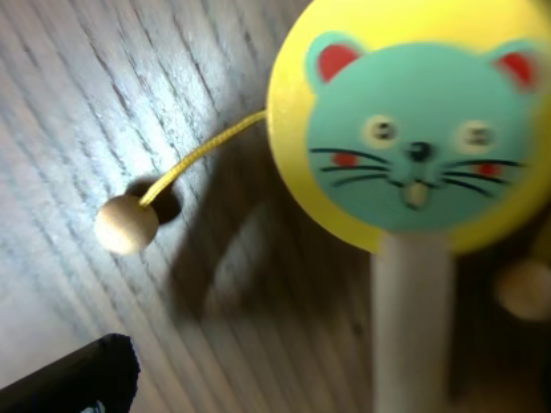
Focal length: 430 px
In the gripper's frame, the rattle sits relative to its pointing line, up or down, at 57mm up.
The side-to-side move that centers the gripper on the rattle is 17mm right.
